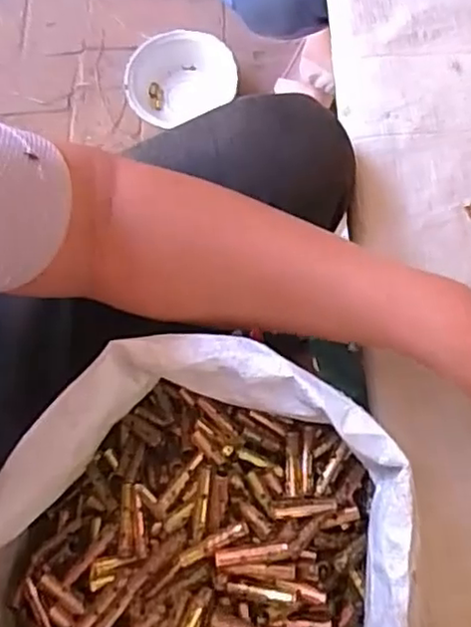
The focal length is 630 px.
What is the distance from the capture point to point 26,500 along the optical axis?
393 millimetres

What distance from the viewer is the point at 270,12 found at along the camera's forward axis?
1.988 feet

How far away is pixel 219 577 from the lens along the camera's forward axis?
411 millimetres

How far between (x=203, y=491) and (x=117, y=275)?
0.137 meters

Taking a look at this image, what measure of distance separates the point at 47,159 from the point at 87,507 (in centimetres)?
23.9

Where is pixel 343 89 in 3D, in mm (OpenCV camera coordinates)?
(94, -196, 514)

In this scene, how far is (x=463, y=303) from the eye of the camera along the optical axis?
364 millimetres

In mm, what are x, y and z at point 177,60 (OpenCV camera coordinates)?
(-93, -415, 966)

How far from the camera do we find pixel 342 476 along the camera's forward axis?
43.6 centimetres

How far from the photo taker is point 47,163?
0.330 metres

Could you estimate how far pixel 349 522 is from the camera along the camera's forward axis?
430 mm

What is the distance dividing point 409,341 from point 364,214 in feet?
0.548

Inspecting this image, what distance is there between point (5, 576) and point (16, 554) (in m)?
0.013

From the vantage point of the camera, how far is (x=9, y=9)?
1.037 metres

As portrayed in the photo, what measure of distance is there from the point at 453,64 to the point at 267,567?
0.418 meters

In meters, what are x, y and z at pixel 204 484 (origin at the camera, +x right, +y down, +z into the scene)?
(-0.017, 0.093, 0.412)

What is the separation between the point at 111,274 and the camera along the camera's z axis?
0.380 m
